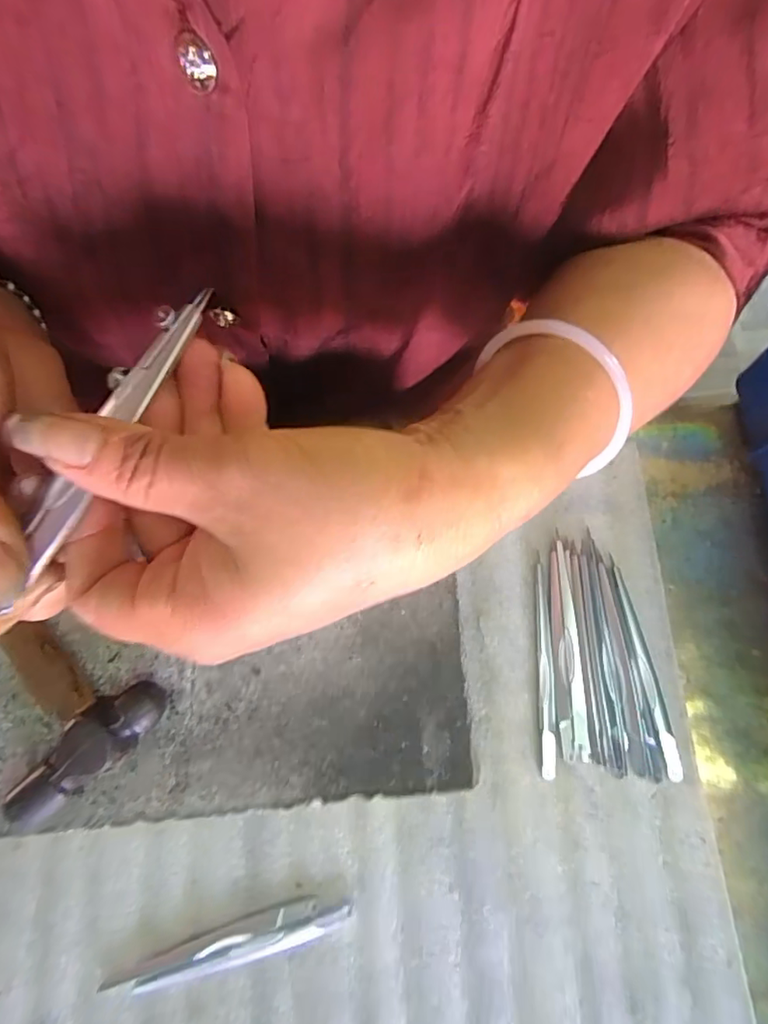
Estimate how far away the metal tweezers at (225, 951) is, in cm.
24.7
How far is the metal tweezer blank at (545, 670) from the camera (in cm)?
27.6
